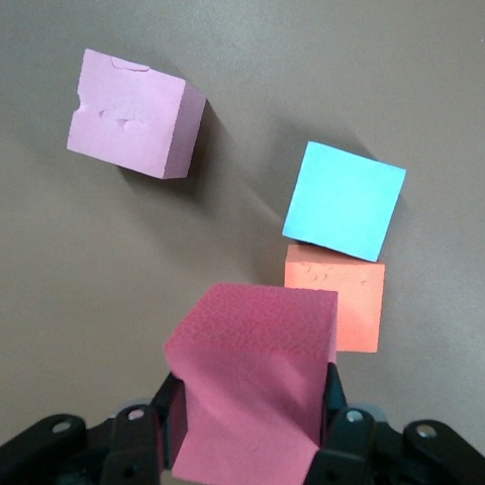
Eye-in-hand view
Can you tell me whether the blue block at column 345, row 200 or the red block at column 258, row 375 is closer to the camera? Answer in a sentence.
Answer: Comparing the blue block at column 345, row 200 with the red block at column 258, row 375, the nearer to the camera is the red block.
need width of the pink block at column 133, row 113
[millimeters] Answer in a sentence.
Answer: The span of the pink block at column 133, row 113 from edge to edge is 76 millimeters.
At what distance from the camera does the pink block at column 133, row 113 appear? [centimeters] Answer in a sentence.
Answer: From the viewpoint of this photo, the pink block at column 133, row 113 is 23 centimeters away.
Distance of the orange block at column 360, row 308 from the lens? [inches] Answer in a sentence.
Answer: In this image, the depth of the orange block at column 360, row 308 is roughly 10 inches.
